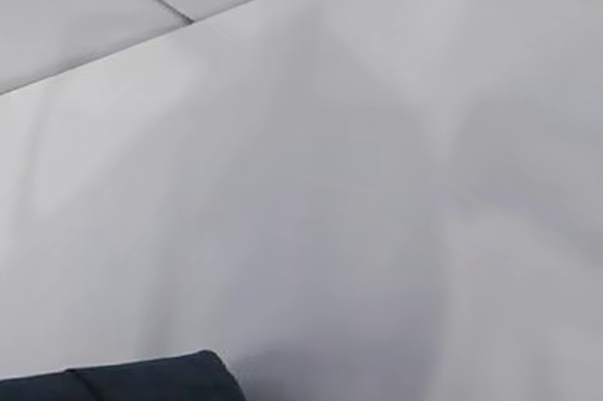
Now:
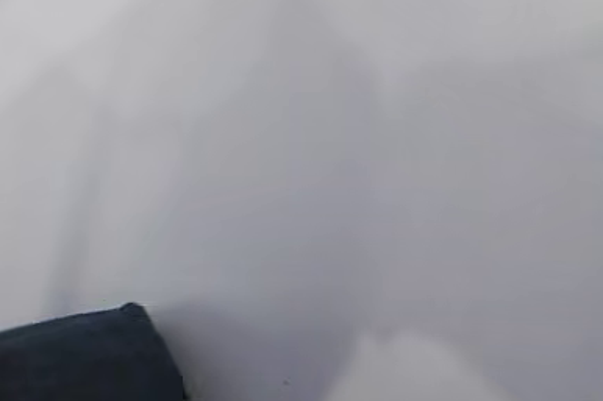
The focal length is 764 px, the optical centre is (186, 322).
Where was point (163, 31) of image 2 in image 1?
[222, 128]
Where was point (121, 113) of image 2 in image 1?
[190, 199]
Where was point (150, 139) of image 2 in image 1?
[220, 221]
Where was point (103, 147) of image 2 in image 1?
[177, 229]
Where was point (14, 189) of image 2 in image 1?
[95, 271]
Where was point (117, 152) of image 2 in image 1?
[191, 233]
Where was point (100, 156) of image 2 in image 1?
[174, 238]
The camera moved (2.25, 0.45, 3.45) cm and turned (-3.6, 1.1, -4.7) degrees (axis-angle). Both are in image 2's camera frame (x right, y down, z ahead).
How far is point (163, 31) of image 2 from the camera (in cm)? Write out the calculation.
Match in image 1: (222, 128)
Lens distortion: small
Corrected for the turn = (222, 128) rotated by (3.6, -1.1, 4.7) degrees = (226, 79)
Shift in x = 226 - 163 = 63 px
Pixels from centre = 226 - 186 = 40 px
Depth = (focal length × move right - pixels from centre × move ahead) / shift = (764 × 2.25 - 40 × 3.45) / 63 = (1719 - 138) / 63 = 1581 / 63 = 25.1 cm
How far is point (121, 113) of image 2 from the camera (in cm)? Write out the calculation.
Match in image 1: (190, 199)
Lens distortion: small
Corrected for the turn = (190, 199) rotated by (3.6, -1.1, 4.7) degrees = (187, 149)
Shift in x = 187 - 121 = 66 px
Pixels from centre = 187 - 186 = 1 px
Depth = (focal length × move right - pixels from centre × move ahead) / shift = (764 × 2.25 - 1 × 3.45) / 66 = (1719 - 3.45) / 66 = 1715.55 / 66 = 26.0 cm
